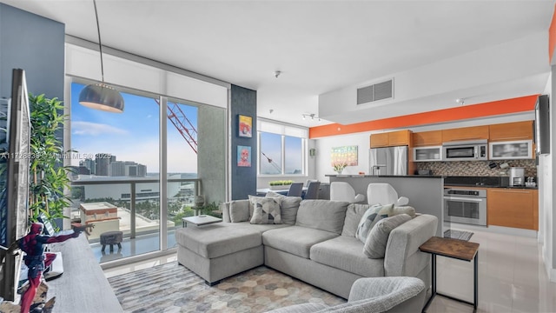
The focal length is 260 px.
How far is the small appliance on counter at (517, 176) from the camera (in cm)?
500.0
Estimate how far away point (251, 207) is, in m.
3.836
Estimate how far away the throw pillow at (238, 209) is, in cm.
378.1
